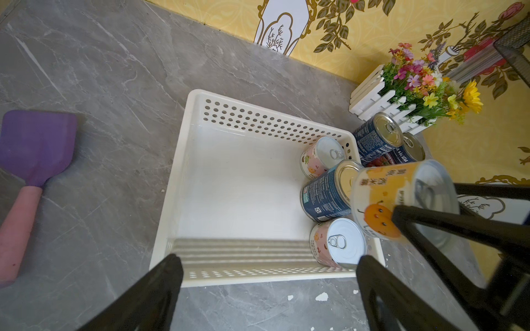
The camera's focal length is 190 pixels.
How far does the dark blue can @ 378,136 sit from the gripper fingertips?
A. 130 mm B. 401 mm C. 74 mm D. 228 mm
-> B.
In which direction and by how much should the end effector translate sideways to align with the white holed basket @ 236,225?
A. 51 mm left B. 51 mm right
-> A.
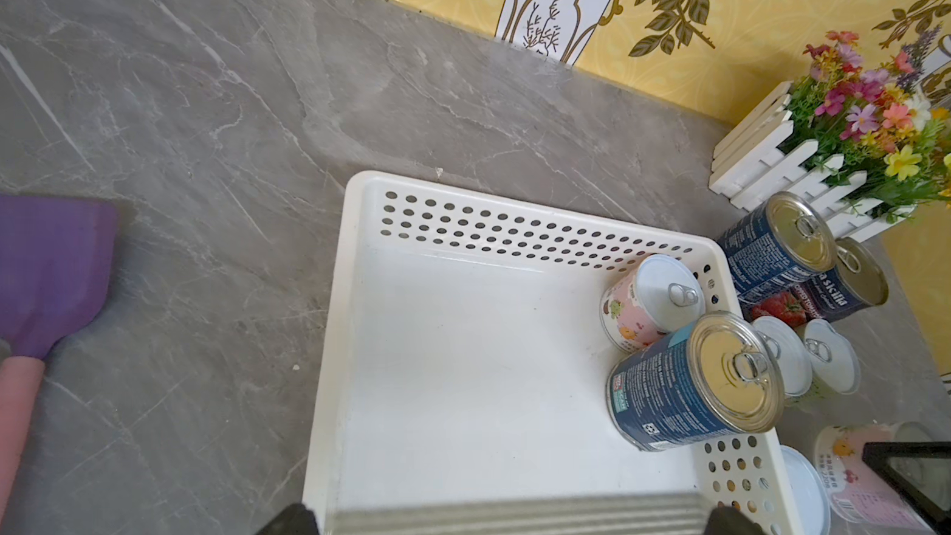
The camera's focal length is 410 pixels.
How far does the blue-labelled can @ 697,388 sit from the gripper fingertips?
A. 337 mm B. 233 mm
-> B.
In which direction and by how much should the end effector translate sideways to align with the pink can @ 653,302?
A. 134 mm left B. 134 mm right
-> B.
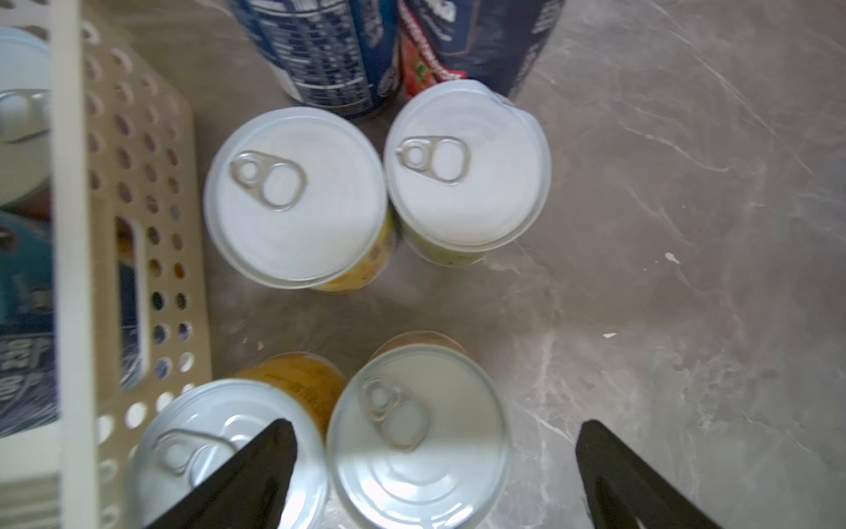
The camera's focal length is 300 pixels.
How far does the blue metal can @ 327,42 sit from the gripper fingertips?
A. 160 mm B. 79 mm
-> A.
In which direction and by how much should the end effector translate sideways to align with the white lid @ 295,248?
A. 59 mm right B. 59 mm left
-> B.
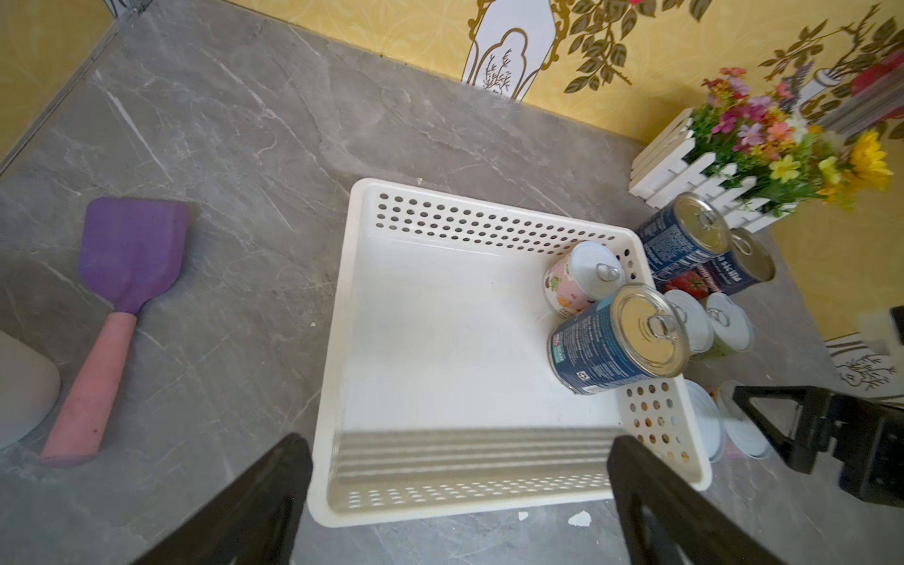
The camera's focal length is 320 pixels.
How far does the blue-labelled can @ 619,344 sit from the gripper fingertips?
A. 368 mm B. 239 mm
-> B.
In which direction and by how much should the end effector translate sideways to align with the purple spatula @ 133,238?
A. 291 mm right B. 291 mm left
-> B.
